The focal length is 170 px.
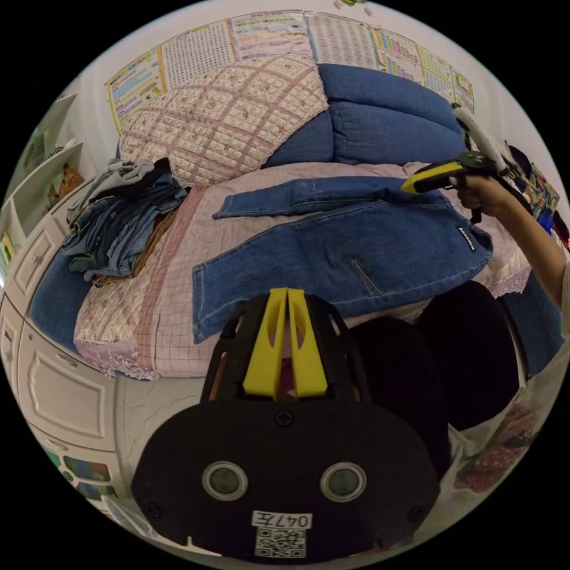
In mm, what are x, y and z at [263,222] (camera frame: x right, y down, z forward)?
(-119, -328, 746)

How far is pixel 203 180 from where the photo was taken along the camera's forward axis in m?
1.173

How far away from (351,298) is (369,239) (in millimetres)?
265

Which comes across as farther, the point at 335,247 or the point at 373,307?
the point at 335,247

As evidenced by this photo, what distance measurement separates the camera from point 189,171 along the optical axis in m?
1.076

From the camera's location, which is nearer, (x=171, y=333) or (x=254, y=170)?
(x=171, y=333)

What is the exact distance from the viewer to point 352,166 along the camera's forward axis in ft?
3.865

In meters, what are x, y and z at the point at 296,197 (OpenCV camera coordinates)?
(0.040, -0.468, 0.754)

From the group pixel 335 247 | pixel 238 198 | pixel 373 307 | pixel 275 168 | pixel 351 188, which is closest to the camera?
pixel 373 307

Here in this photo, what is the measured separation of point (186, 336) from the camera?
47.8cm

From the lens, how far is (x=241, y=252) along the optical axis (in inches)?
24.34

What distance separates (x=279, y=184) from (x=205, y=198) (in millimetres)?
574

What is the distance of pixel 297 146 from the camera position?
1.100 meters

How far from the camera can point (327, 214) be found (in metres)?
0.670

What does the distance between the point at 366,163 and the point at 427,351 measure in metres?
1.701

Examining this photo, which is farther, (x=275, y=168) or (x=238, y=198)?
(x=275, y=168)

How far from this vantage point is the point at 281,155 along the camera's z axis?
44.90 inches

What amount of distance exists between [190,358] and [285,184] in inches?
40.32

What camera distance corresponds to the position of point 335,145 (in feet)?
3.832

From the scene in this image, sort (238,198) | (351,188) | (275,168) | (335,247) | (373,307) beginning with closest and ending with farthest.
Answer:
(373,307) < (335,247) < (351,188) < (238,198) < (275,168)

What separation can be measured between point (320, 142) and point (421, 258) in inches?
53.87

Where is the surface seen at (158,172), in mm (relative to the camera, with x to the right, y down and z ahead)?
(-1005, -920, 850)

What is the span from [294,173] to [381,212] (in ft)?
2.635
